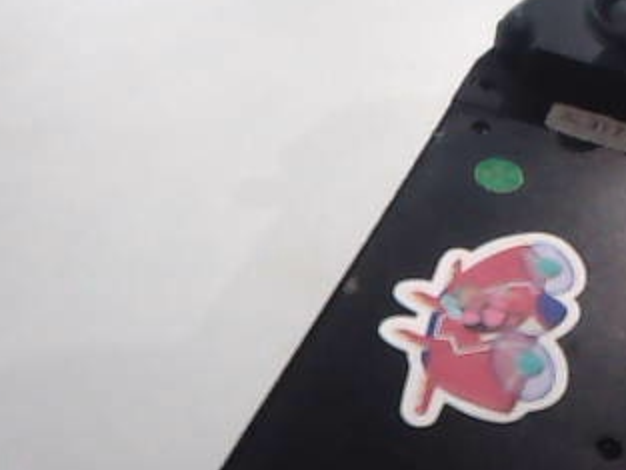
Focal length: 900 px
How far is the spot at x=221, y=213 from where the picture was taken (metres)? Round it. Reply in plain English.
Looks like 0.21 m.
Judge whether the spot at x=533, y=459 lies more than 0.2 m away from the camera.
no
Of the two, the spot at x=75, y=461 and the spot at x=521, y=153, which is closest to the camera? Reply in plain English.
Should be the spot at x=75, y=461.
